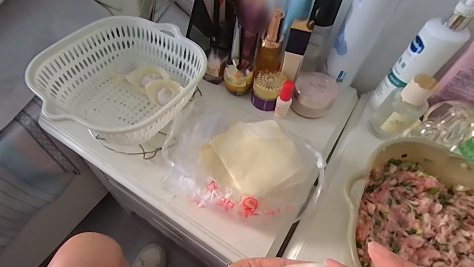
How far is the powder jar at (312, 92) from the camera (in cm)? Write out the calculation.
Opposite edges: (293, 95), (337, 95)
Physical span ≈ 7.4 cm
Span in the image = 337 - 293 = 44 px
Focal length ≈ 260 px
Depth = focal length × physical span / span in the image = 260 × 7.4 / 44 = 43.7 cm
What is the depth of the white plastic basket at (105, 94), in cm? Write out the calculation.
Opposite edges: (25, 73), (205, 73)
Physical span ≈ 27.5 cm
Span in the image = 205 - 25 = 180 px
Depth = focal length × physical span / span in the image = 260 × 27.5 / 180 = 39.7 cm
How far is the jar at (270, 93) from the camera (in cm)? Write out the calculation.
Opposite edges: (267, 71), (267, 111)
Physical span ≈ 7.0 cm
Span in the image = 111 - 71 = 40 px
Depth = focal length × physical span / span in the image = 260 × 7.0 / 40 = 45.5 cm
